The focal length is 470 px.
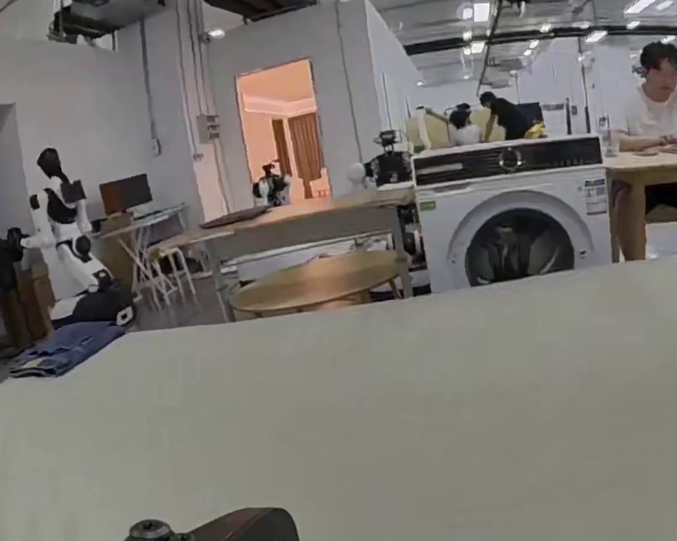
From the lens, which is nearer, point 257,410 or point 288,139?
point 257,410

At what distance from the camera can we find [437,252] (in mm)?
1427

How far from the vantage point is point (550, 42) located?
22.695 feet

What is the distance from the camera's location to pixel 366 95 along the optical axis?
6.128 metres

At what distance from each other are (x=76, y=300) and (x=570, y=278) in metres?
3.785

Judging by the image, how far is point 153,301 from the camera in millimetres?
4545

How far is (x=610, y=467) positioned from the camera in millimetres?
340

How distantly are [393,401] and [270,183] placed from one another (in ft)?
10.820

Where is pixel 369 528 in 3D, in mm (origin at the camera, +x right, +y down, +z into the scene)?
(15, 218, 365)

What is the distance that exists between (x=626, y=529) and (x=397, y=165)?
2657mm

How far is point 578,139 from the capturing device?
1240 mm

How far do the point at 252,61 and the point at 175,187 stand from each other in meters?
1.968

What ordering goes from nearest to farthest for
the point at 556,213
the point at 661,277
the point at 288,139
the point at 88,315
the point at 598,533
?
the point at 598,533, the point at 661,277, the point at 556,213, the point at 88,315, the point at 288,139

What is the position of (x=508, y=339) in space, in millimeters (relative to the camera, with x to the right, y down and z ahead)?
(251, 103, 667)

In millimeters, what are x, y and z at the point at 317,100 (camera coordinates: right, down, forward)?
(-376, -2275, 6250)

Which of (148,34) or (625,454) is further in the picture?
(148,34)

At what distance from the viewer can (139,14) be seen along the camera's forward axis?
549.1 centimetres

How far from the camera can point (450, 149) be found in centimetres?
136.3

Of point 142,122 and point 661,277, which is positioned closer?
point 661,277

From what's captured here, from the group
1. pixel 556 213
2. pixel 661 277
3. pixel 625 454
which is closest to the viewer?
pixel 625 454

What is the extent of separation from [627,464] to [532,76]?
8.168 meters

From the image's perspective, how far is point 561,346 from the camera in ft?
1.947

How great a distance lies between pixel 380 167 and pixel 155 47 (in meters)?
4.733
